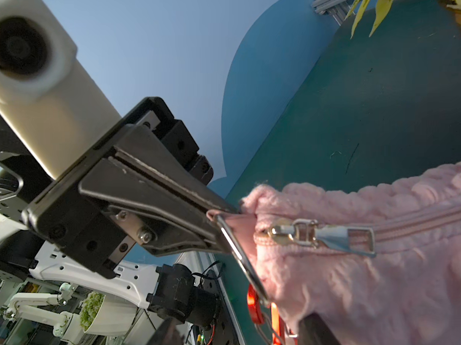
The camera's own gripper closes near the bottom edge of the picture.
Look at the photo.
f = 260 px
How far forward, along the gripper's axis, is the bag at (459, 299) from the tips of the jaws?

1.5 cm

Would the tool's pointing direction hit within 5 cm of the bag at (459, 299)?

No

